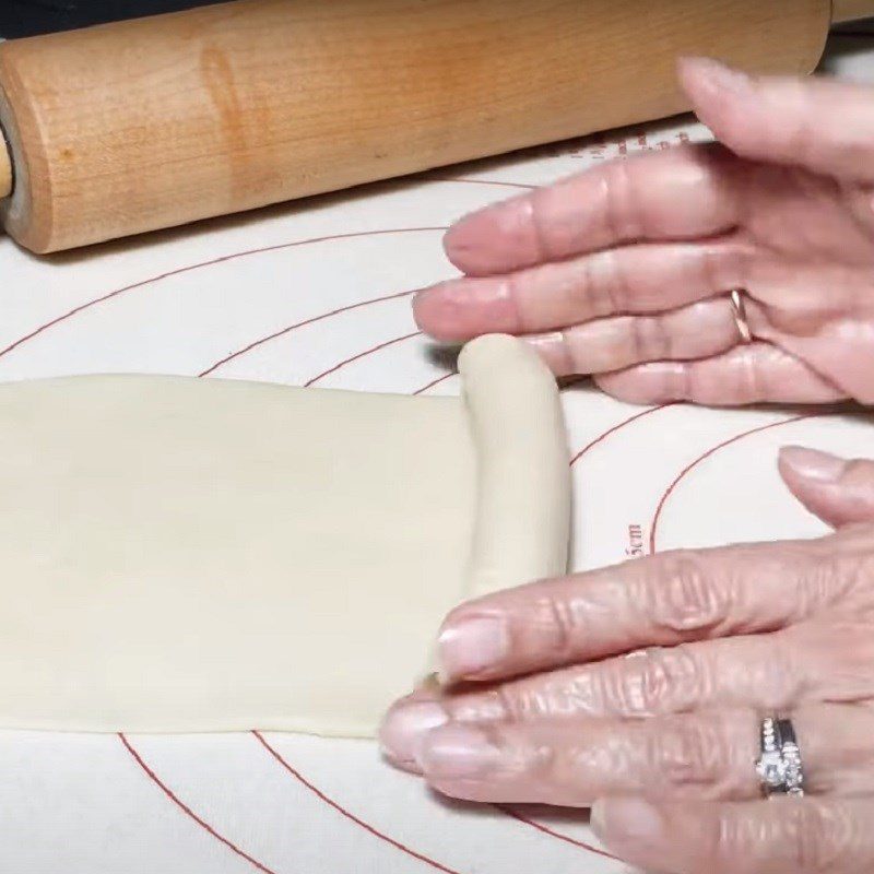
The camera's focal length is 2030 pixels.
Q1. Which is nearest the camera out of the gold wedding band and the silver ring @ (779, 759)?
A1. The silver ring

